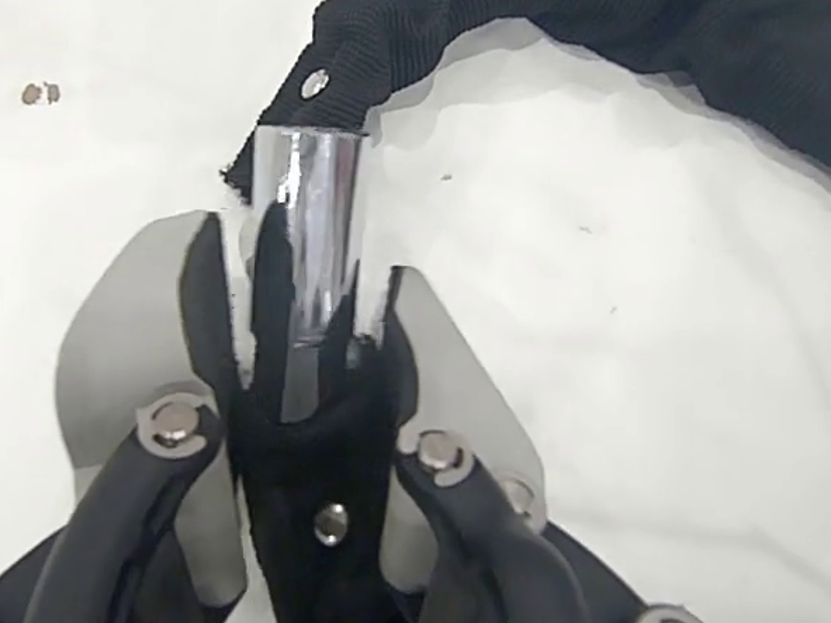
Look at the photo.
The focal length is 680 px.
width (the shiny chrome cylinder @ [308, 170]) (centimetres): 1.8
